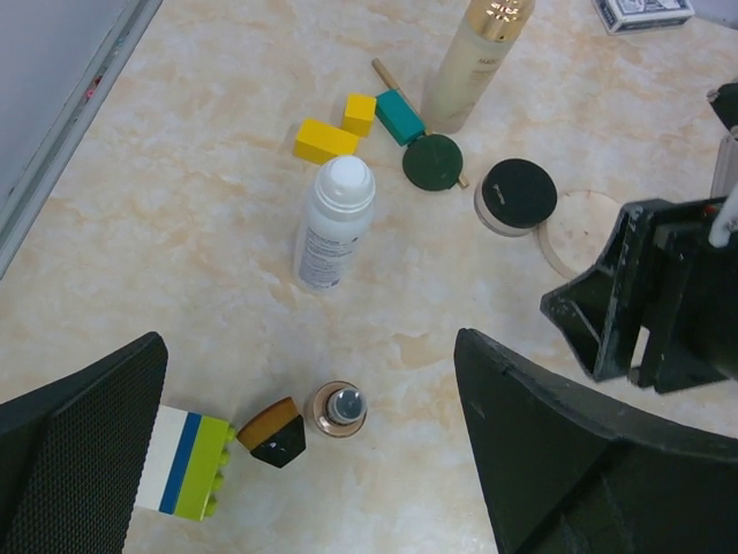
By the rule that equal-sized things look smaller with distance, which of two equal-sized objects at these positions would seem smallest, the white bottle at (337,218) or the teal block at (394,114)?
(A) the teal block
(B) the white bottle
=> (A) the teal block
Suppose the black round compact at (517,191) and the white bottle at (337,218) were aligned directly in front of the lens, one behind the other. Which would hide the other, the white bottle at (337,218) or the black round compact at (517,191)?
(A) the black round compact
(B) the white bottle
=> (B) the white bottle
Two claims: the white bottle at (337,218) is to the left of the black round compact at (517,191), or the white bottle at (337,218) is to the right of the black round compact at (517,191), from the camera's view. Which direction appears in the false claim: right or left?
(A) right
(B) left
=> (A) right
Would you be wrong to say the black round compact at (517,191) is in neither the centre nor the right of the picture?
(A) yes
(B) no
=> (A) yes
